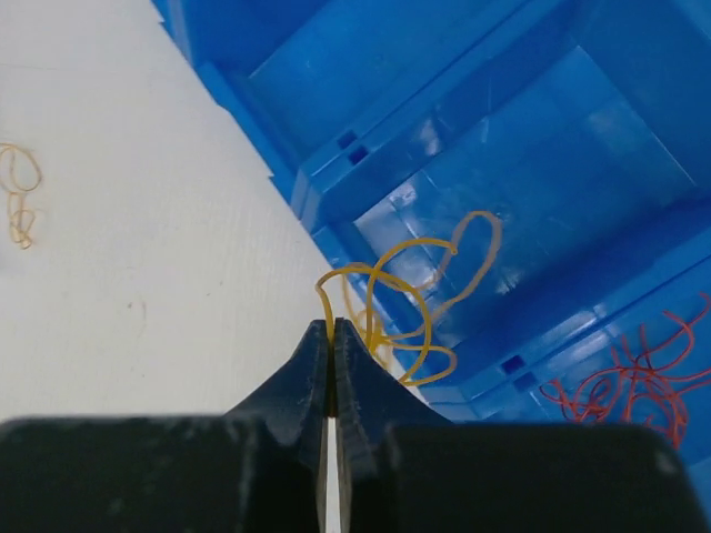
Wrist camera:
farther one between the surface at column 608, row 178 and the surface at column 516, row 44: The surface at column 608, row 178.
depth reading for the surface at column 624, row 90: 13 inches.
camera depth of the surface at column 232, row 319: 17 inches.
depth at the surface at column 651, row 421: 13 inches.
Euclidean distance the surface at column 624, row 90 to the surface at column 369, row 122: 7 inches.
